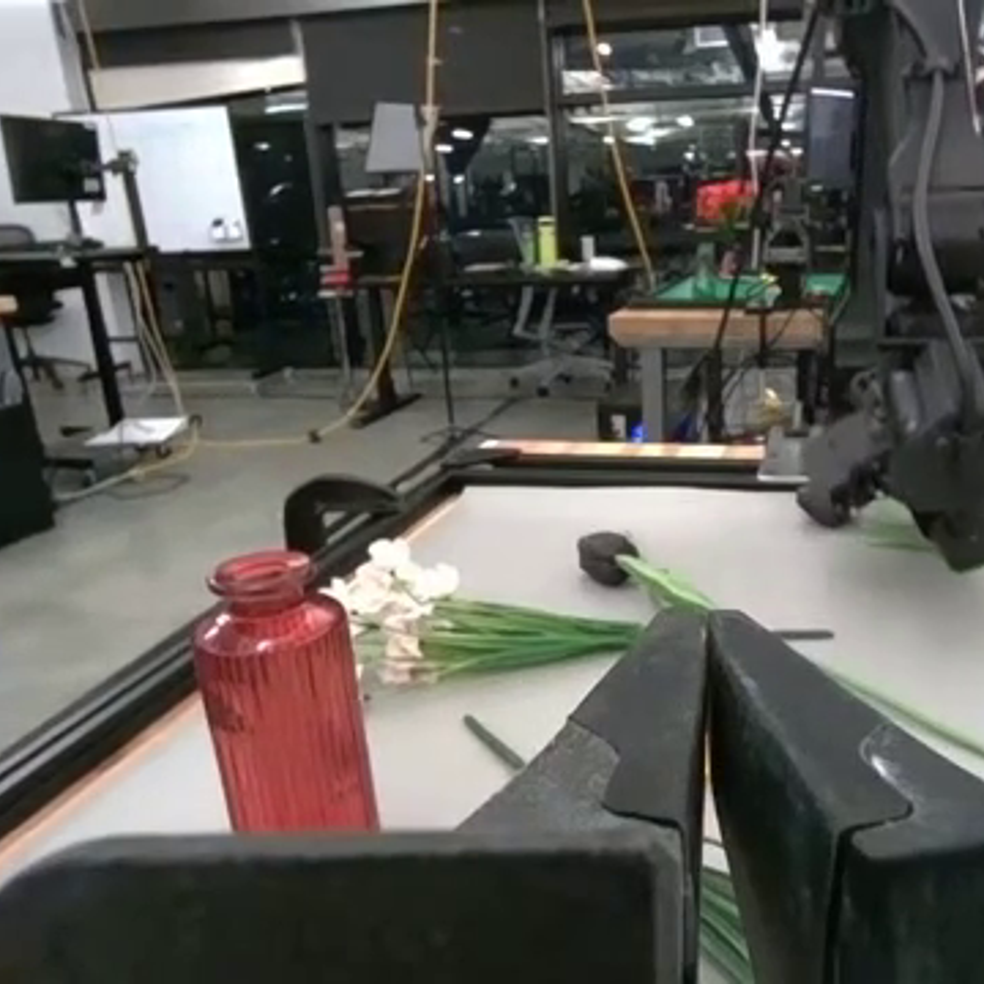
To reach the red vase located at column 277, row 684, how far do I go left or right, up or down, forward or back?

12.3 cm to the left, then 10.0 cm down, then 15.5 cm forward

